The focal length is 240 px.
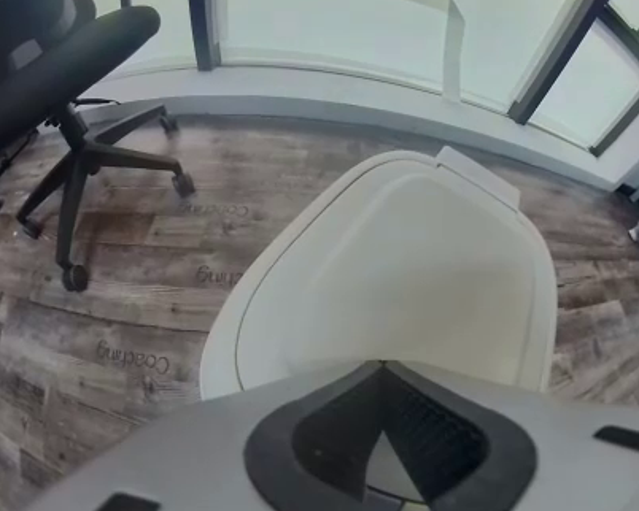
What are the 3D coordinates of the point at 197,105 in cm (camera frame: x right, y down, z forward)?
(-53.0, -60.1, 88.1)

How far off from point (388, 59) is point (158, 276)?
127.4 centimetres

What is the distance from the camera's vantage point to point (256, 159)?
78.0 centimetres

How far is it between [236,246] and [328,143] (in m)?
0.506

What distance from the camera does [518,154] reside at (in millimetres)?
893

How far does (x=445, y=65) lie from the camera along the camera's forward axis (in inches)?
34.14

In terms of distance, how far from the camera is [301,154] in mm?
801

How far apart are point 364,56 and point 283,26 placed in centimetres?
40.7

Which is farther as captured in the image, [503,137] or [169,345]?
[503,137]

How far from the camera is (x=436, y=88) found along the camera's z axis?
97.6 centimetres

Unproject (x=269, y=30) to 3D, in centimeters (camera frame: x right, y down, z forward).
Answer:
(-29.2, -102.0, 87.3)

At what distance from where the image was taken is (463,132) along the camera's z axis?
0.866m

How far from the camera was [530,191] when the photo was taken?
808 mm

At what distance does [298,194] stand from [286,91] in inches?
20.26

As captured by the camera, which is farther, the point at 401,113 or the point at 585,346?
the point at 401,113

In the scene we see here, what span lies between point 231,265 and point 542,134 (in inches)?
71.04

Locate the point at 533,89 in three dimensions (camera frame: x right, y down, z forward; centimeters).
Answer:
(110.6, -92.1, 78.9)

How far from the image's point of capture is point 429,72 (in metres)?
0.928

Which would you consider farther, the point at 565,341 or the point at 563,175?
the point at 563,175

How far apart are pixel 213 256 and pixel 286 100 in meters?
0.667

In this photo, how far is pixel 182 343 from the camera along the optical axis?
0.514 m

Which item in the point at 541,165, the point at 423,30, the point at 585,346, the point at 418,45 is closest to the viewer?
the point at 585,346

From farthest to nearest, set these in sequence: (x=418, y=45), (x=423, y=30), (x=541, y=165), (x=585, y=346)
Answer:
1. (x=541, y=165)
2. (x=418, y=45)
3. (x=423, y=30)
4. (x=585, y=346)
